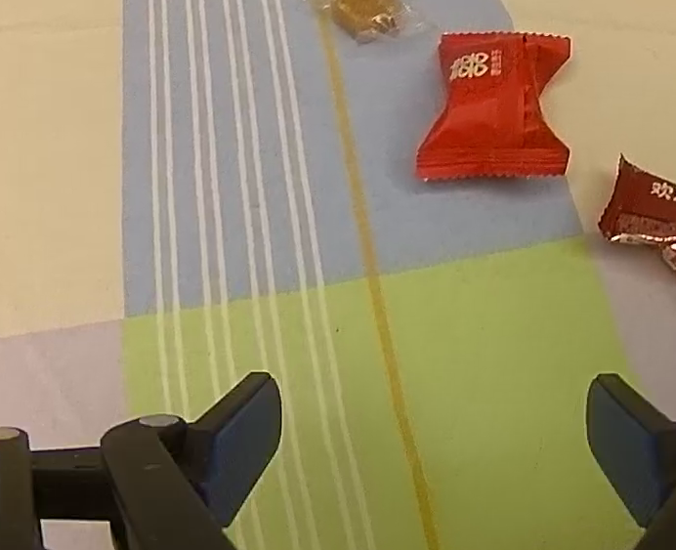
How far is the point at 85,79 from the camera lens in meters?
0.25

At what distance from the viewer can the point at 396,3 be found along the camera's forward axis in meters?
0.26

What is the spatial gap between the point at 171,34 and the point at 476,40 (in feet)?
0.37

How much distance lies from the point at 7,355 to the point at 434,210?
144 mm

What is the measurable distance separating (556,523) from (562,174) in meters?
0.12

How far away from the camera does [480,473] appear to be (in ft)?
0.66

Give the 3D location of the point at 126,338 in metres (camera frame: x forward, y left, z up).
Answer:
(0.213, 0.064, -0.020)

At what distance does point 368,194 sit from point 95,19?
13.0 cm

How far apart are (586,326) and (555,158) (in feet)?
0.18

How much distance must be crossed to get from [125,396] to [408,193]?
0.358 feet

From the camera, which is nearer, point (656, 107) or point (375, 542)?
point (375, 542)

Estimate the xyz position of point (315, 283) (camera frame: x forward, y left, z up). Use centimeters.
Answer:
(22.2, 0.7, -0.3)

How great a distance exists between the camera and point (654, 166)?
0.791 feet

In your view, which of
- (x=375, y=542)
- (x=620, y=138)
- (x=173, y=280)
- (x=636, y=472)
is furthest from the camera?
(x=620, y=138)

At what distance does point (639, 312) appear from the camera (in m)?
0.22

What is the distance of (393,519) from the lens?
0.20 m

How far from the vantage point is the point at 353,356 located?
213 millimetres

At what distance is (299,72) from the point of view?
0.25m

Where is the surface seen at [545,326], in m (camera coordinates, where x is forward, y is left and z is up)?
(0.218, -0.063, -0.016)

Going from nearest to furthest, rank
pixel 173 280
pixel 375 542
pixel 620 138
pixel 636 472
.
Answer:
pixel 636 472, pixel 375 542, pixel 173 280, pixel 620 138

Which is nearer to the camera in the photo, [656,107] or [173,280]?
[173,280]

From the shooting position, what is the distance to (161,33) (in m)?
0.26
